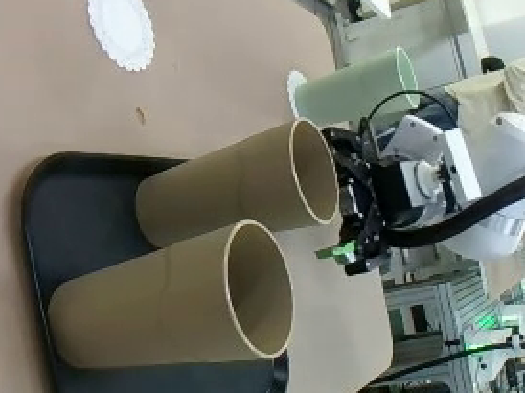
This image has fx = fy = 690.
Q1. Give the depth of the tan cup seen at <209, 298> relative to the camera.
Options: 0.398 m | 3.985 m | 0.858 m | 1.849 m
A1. 0.398 m

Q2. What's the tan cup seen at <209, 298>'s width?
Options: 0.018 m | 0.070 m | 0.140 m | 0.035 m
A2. 0.070 m

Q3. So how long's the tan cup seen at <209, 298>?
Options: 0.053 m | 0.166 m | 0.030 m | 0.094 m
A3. 0.166 m

